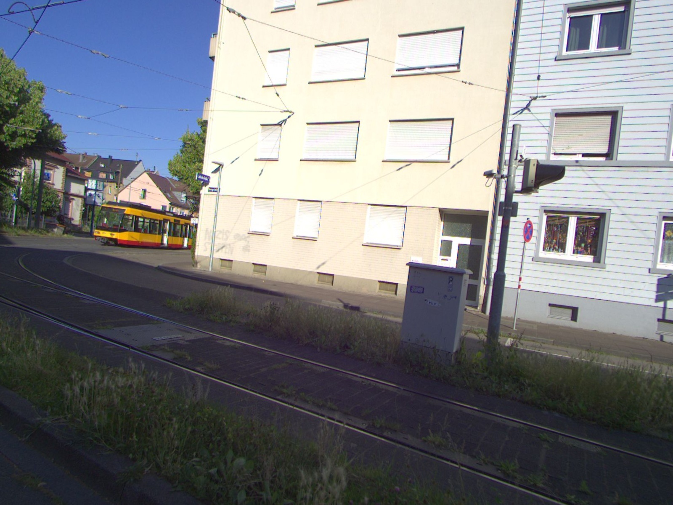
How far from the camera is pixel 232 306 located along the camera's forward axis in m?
8.05

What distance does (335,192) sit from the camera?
52.6 ft

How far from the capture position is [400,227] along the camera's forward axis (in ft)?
49.2

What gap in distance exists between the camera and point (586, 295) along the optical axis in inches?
483

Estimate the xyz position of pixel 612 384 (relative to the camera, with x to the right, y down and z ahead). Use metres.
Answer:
(3.21, 1.47, 4.78)

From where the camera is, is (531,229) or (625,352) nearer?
(625,352)

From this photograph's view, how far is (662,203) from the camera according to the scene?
11.6 metres

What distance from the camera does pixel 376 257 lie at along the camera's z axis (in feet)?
49.9

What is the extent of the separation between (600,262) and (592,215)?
139 centimetres

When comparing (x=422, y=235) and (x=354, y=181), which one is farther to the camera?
(x=354, y=181)

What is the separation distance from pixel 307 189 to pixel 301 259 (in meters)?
2.70

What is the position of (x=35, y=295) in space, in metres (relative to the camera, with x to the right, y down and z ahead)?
(-5.96, 0.81, 8.24)

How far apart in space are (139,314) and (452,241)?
10.7 metres

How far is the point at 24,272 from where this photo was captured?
1135 centimetres

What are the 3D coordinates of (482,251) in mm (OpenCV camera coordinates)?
(4998, -28, 14231)

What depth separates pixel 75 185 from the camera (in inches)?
2246

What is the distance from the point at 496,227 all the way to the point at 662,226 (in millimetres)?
4391

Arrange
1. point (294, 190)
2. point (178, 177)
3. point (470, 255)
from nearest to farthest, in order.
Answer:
1. point (470, 255)
2. point (294, 190)
3. point (178, 177)

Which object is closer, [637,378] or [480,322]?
[637,378]

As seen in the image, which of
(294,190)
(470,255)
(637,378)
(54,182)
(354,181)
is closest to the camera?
(637,378)

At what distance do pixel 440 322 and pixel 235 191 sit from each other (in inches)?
550

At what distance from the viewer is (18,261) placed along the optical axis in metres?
13.9

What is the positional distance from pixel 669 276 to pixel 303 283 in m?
11.6
